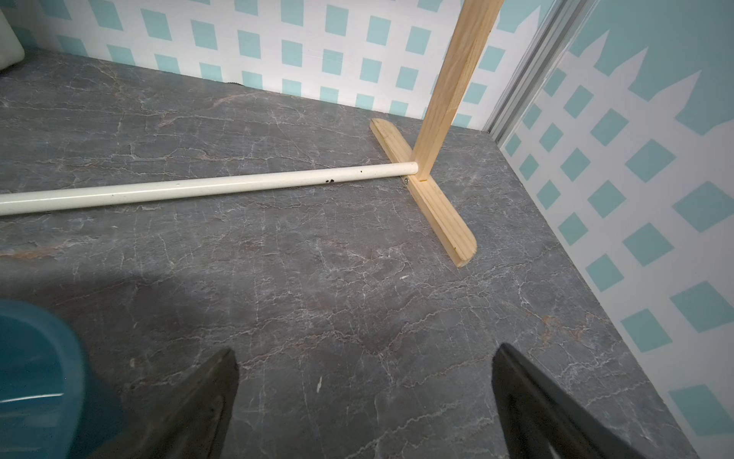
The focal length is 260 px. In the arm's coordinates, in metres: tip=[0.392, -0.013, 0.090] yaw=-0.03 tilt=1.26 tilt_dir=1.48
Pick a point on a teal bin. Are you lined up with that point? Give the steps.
Teal bin: pixel (62, 413)
Where the gripper would land if it went straight down: (336, 417)
Gap right in the image ≈ -0.098 m
Gap up in the image ≈ -0.015 m
Image right, in the arm's axes = (cos(yaw), sin(yaw)) = (cos(-0.03), sin(-0.03)) = (1.000, -0.030)
Image up, in the arm's axes = (-sin(yaw), cos(yaw)) = (0.030, 1.000)
Move = gap right · image right + gap up · image up = -0.098 · (1.000, -0.030) + (-0.015) · (0.030, 1.000) = (-0.098, -0.012) m
New position = tip + move = (0.392, -0.013) + (-0.098, -0.012) = (0.294, -0.025) m
Distance to move = √((-0.098)² + (-0.012)²) = 0.099 m
Lined up (within 0.02 m)? 0.099 ≥ 0.02, so no
